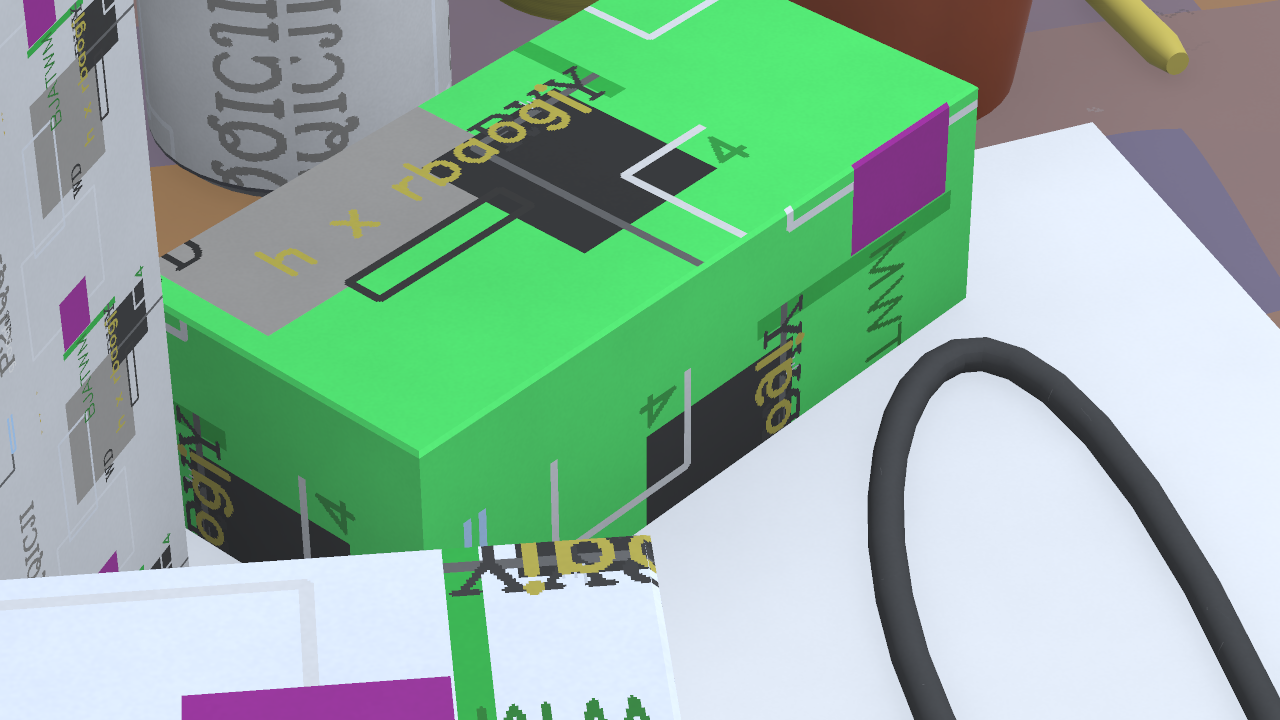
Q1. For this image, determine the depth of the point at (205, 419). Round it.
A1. Roughly 69 cm.

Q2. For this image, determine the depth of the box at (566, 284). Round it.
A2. Roughly 69 cm.

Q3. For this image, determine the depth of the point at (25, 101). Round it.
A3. Roughly 58 cm.

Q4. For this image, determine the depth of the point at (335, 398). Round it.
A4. Roughly 66 cm.

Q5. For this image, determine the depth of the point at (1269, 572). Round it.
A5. Roughly 70 cm.

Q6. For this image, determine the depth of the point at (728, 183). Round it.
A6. Roughly 71 cm.

